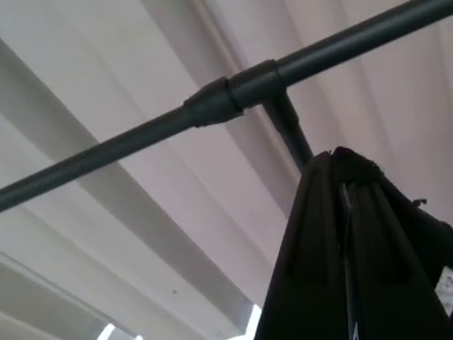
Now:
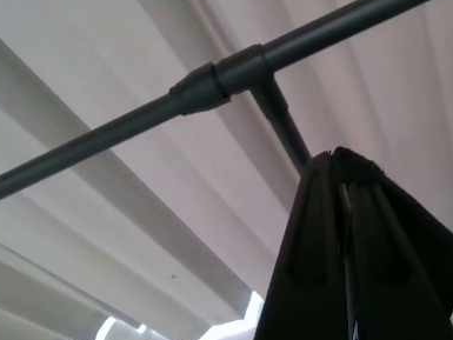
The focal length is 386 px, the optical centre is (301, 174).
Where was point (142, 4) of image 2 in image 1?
[154, 17]
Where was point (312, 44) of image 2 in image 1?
[324, 60]
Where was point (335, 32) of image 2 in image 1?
[347, 49]
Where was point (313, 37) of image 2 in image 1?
[325, 54]
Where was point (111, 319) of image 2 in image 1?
[110, 326]
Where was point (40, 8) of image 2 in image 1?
[53, 19]
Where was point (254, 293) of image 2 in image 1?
[255, 306]
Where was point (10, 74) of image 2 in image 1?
[20, 83]
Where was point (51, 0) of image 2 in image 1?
[64, 12]
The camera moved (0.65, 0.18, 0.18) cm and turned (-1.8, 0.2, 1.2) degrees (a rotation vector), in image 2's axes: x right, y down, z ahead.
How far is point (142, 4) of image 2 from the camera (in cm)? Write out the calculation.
Match in image 1: (154, 17)
Lens distortion: small
With the camera's turn undone = (154, 17) rotated by (1.8, -0.2, -1.2) degrees = (147, 6)
Parallax in x = 147 − 142 = 5 px, too small to triangulate
Depth ≈ 68.3 cm
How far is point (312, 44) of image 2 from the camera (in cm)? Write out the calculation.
Match in image 1: (324, 60)
Lens distortion: small
With the camera's turn undone = (324, 60) rotated by (1.8, -0.2, -1.2) degrees = (320, 46)
Parallax in x = 320 − 312 = 8 px, too small to triangulate
Depth ≈ 30.8 cm
